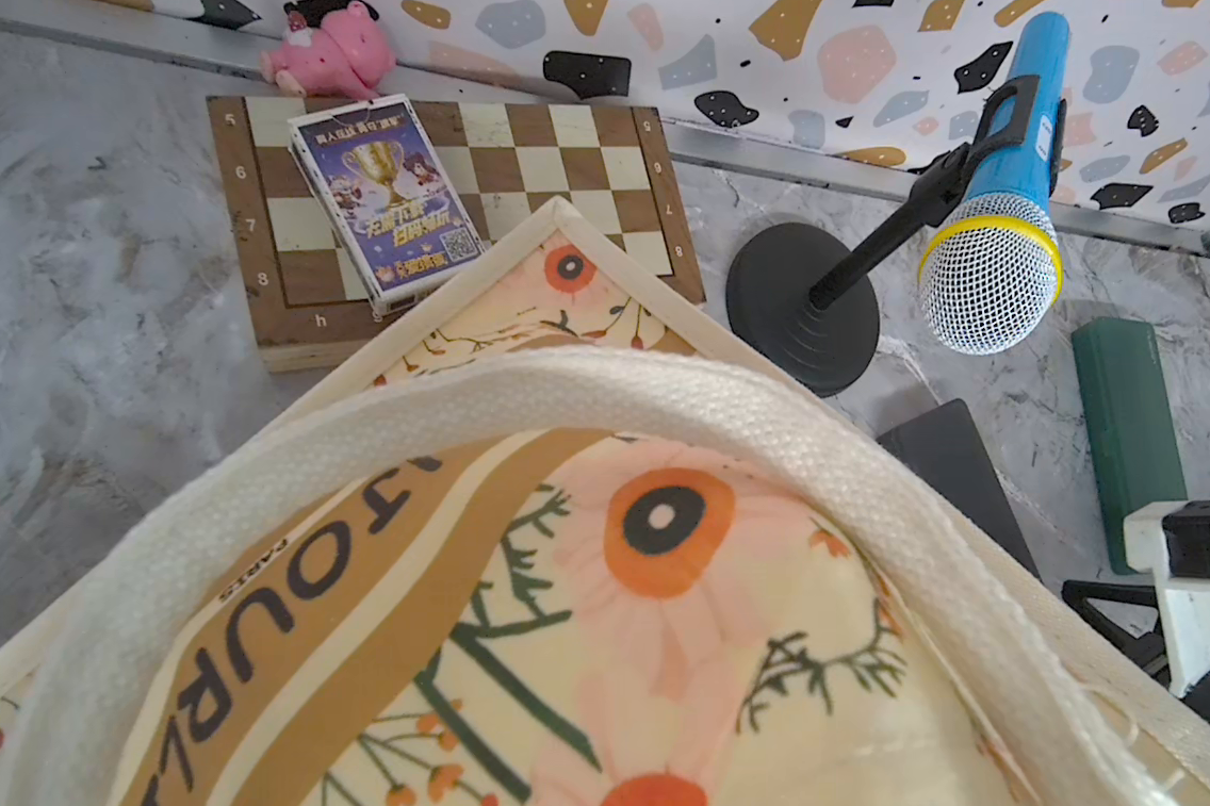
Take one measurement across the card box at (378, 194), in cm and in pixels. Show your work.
Physical size ≈ 5.7 cm
Edge pixels: (332, 219), (439, 163)
Size in the image = √((439 − 332)² + (219 − 163)²) = 121 px
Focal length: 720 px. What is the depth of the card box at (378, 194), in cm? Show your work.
Depth = focal length × physical size / size in the image = 720 × 5.7 / 121 = 33.9 cm
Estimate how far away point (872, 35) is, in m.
0.451
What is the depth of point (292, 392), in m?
0.357
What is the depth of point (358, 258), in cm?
33.6
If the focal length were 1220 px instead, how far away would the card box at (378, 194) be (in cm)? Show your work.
Depth = focal length × physical size / size in the image = 1220 × 5.7 / 121 = 57.5 cm
